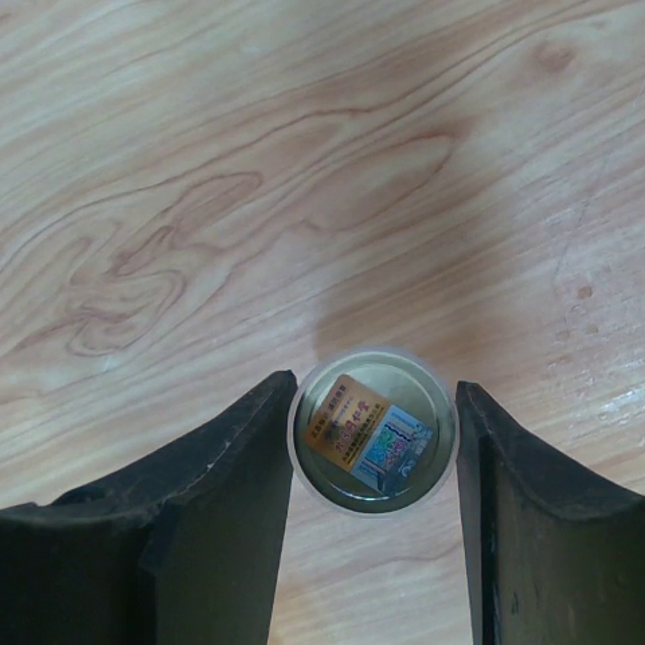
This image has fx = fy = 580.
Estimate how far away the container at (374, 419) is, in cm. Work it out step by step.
Actual size ≈ 3.8 cm
Edges: (373, 347), (373, 513)
Size in the image = 513 - 347 = 166 px
Depth = focal length * actual size / size in the image = 580 * 3.8 / 166 = 13.3 cm
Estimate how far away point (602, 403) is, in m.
0.17
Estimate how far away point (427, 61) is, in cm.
14.3
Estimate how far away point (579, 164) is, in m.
0.15
